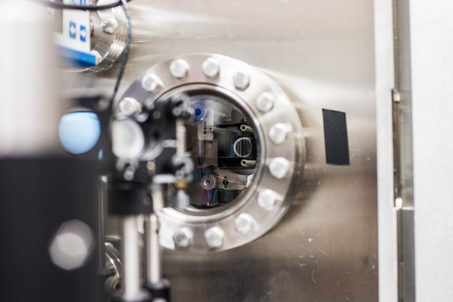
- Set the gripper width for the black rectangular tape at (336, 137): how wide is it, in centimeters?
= 2
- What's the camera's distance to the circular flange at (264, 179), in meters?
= 0.43
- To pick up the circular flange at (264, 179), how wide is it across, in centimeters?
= 15
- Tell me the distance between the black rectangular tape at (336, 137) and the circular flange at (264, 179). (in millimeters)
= 67
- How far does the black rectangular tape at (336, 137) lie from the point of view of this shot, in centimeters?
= 42
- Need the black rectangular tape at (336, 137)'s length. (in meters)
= 0.04
